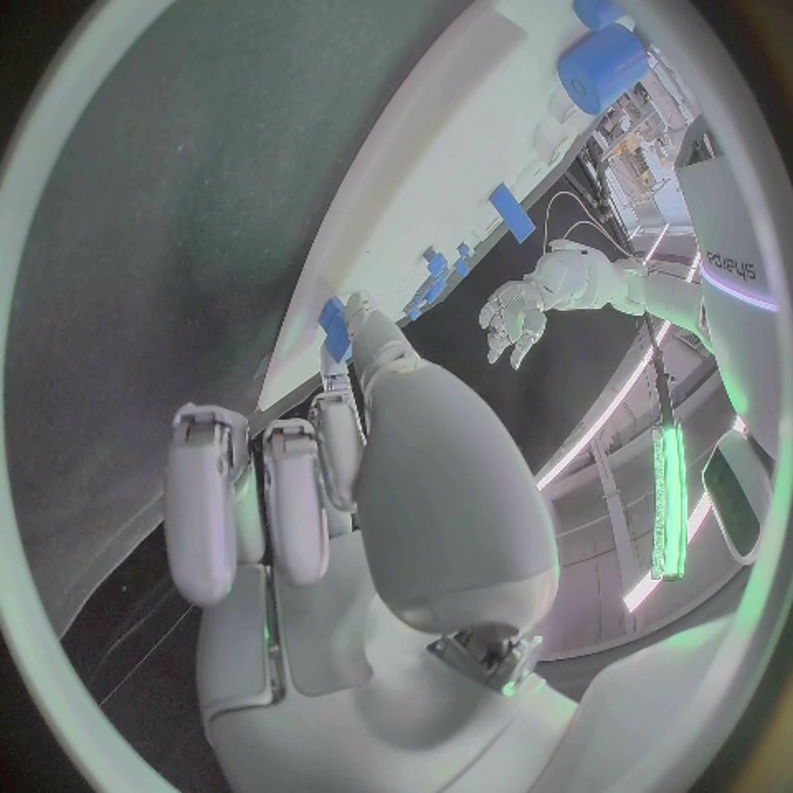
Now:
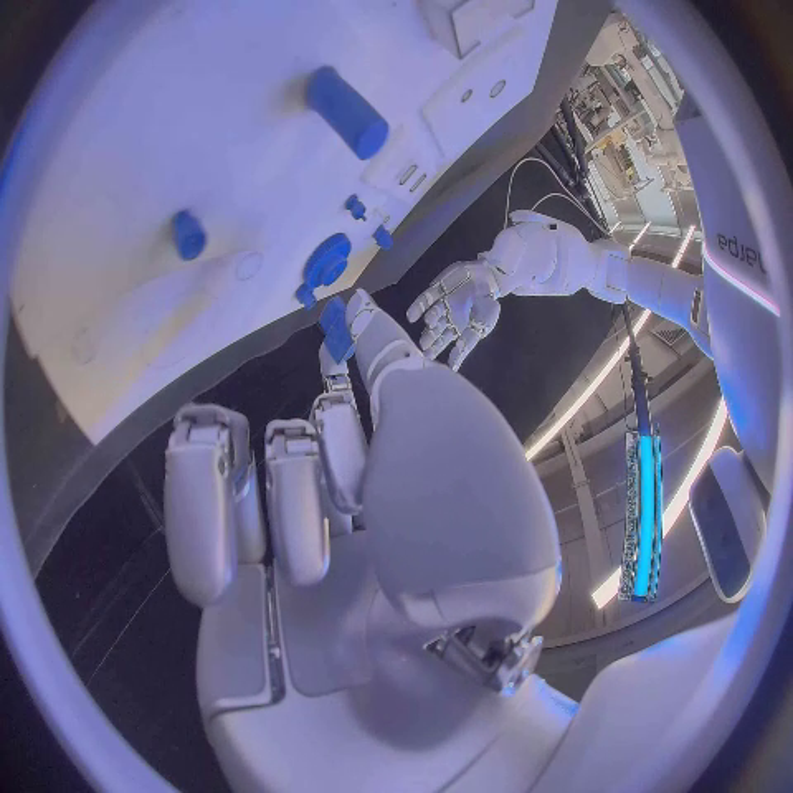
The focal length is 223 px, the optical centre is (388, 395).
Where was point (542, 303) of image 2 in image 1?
[572, 315]
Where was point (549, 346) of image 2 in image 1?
[579, 356]
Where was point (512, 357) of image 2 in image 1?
[546, 368]
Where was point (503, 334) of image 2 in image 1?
[536, 347]
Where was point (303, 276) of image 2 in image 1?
[414, 296]
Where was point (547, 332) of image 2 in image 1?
[577, 343]
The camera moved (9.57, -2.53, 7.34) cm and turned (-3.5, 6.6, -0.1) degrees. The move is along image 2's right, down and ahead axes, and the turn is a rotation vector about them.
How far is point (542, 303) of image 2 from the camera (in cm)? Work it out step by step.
Same point in image 1: (572, 315)
Lens distortion: too large to triangulate
Estimated depth ≈ 102.0 cm
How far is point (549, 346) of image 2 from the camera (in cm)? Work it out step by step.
Same point in image 1: (579, 356)
Lens distortion: too large to triangulate
Estimated depth ≈ 109.3 cm
